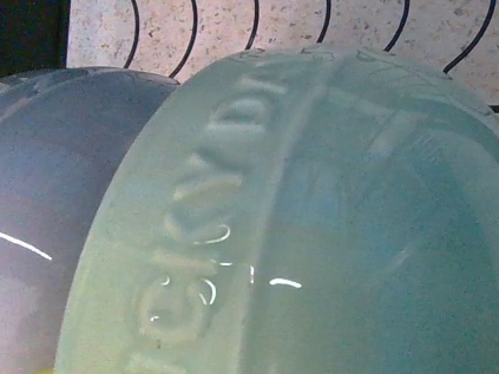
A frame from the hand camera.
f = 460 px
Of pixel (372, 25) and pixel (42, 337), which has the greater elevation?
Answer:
pixel (42, 337)
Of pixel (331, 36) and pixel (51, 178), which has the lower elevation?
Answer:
pixel (331, 36)
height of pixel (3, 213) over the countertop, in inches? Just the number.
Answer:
6.0
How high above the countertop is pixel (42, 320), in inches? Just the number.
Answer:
6.0
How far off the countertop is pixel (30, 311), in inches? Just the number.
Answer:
6.0
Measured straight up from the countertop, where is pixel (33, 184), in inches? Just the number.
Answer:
5.8
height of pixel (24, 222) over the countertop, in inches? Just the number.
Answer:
5.9
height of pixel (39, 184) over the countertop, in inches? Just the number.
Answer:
5.8
